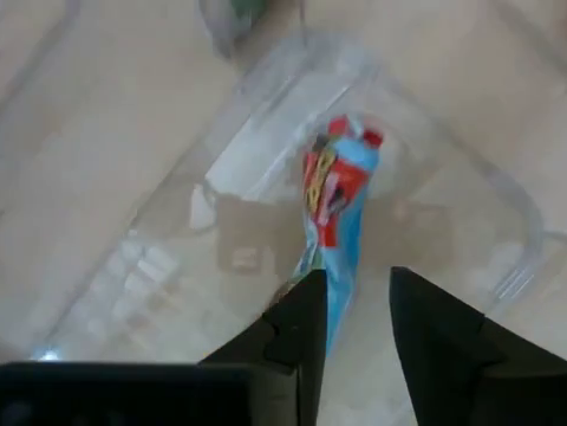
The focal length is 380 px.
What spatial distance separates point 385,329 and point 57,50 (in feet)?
0.61

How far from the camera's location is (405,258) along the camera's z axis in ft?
0.54

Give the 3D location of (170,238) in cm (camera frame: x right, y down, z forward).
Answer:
(-4.9, 1.1, 17.2)

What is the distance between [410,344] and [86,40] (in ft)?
0.56

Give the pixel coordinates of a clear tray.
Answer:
(504, 205)

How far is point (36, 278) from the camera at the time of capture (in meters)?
0.18

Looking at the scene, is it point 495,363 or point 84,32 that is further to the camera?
point 84,32

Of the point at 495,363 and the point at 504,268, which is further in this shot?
the point at 504,268

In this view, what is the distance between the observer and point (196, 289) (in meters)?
0.17

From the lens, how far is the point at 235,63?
0.16m

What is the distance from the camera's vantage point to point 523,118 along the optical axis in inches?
6.15

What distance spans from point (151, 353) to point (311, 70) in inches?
5.67

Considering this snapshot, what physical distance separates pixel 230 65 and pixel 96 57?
2.23 inches

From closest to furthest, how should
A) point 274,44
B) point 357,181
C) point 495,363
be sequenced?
point 495,363, point 357,181, point 274,44

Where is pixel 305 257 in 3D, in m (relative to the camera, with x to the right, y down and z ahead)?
(0.009, 0.018, 0.154)

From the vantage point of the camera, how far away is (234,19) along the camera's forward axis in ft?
0.47

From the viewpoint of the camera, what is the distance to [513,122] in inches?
6.16

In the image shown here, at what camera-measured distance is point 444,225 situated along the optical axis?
162 mm
